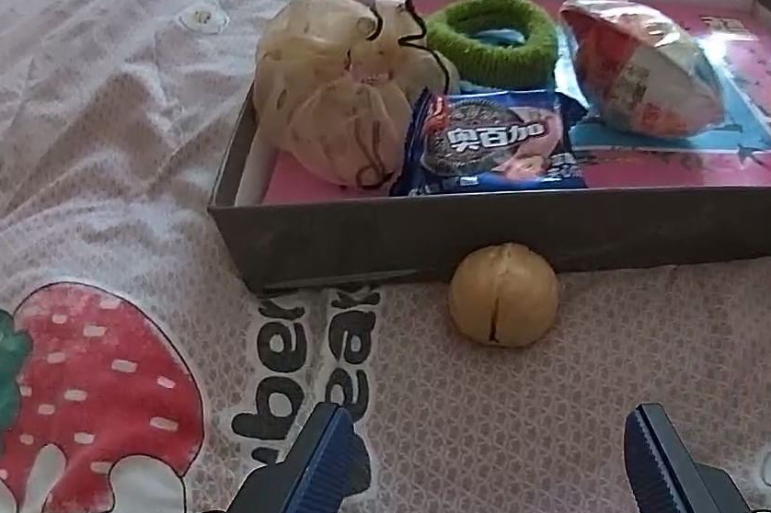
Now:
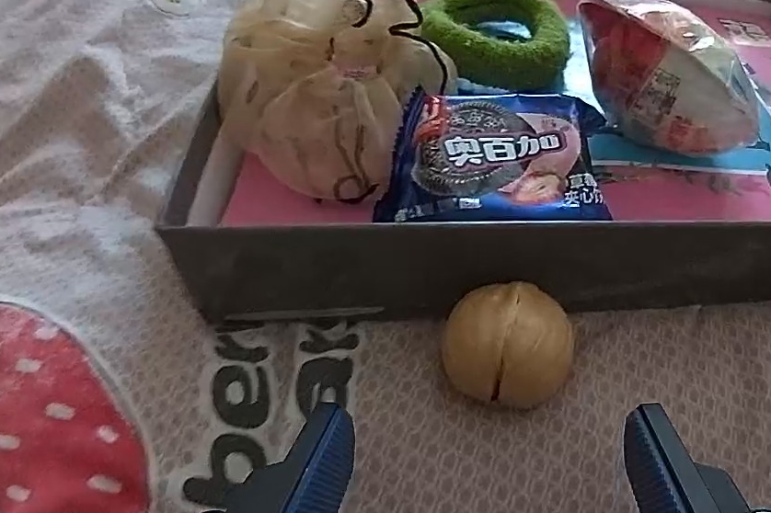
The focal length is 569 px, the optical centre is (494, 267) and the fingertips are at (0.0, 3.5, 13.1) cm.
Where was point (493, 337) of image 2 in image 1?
[489, 288]
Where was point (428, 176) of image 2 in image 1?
[434, 161]
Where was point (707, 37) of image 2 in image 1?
[673, 33]
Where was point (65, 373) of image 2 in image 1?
[128, 335]
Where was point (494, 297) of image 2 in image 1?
[489, 255]
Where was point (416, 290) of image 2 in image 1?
[426, 256]
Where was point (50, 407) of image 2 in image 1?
[114, 363]
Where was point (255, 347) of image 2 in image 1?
[292, 308]
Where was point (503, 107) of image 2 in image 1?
[497, 102]
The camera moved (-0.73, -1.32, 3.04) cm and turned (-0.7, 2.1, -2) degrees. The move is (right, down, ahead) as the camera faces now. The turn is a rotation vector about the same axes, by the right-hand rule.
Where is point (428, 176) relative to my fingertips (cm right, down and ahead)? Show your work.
In image 1: (434, 161)
Lens distortion: small
With the camera's turn undone = (434, 161) rotated by (0.7, -2.1, 2) degrees = (417, 151)
Disparity in y = 151 - 176 = -25 px
Pixels from centre = 151 - 267 = -116 px
Depth = (focal length * move down - pixels from centre * move ahead) / disparity = (569 * (-1.32) - (-116) * 3.04) / (-25) = (-751.08 - (-352.64)) / (-25) = -398.44 / (-25) = 15.9 cm
Right of the camera = (x - centre x) * depth / focal length = (428 - 494) * 15.9 / 569 = -1.8 cm
Down from the camera = (y - centre y) * depth / focal length = (176 - 267) * 15.9 / 569 = -2.5 cm
From the fingertips = (right, down, depth) - fingertips = (-1.8, -2.5, 15.9) - (0.0, 3.5, 13.1) = (-1.8, -6.0, 2.8) cm
Between the fingers? no
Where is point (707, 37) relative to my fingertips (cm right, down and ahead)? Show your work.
In image 1: (673, 33)
Lens distortion: too large to triangulate
Depth ~ 17.6 cm
Right of the camera ~ 7.4 cm
Down from the camera ~ -8.0 cm
From the fingertips = (right, down, depth) - fingertips = (7.4, -8.0, 17.6) - (0.0, 3.5, 13.1) = (7.4, -11.5, 4.5) cm
Between the fingers? no
